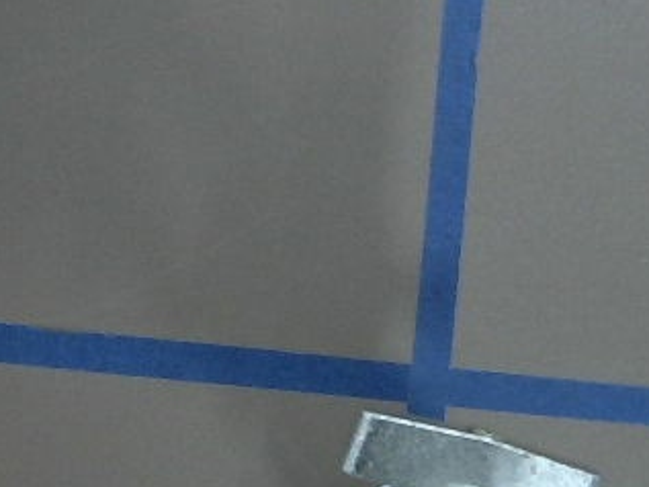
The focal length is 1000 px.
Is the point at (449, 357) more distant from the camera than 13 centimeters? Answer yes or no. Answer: yes
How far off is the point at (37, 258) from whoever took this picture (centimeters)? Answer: 27.1 centimeters
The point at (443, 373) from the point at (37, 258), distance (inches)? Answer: 4.3 inches
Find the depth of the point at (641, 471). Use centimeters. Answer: 26.0 centimeters
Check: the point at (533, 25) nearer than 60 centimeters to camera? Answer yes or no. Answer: yes
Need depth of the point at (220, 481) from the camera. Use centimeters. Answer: 26.9 centimeters
